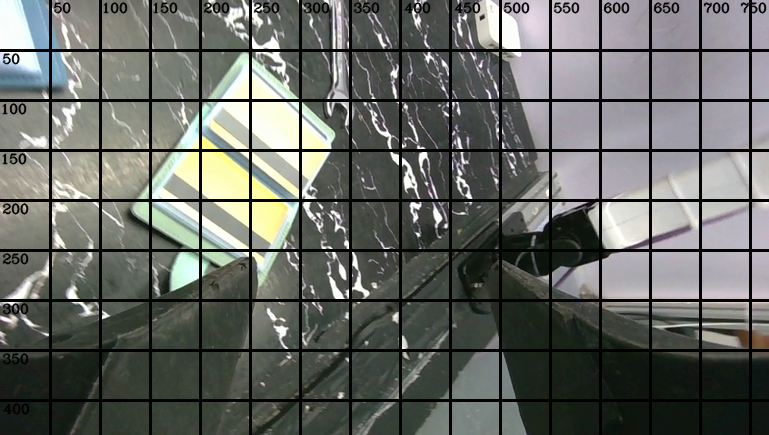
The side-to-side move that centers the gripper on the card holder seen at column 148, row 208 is 14.1 cm to the left.
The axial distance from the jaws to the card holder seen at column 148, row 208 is 8.0 cm.
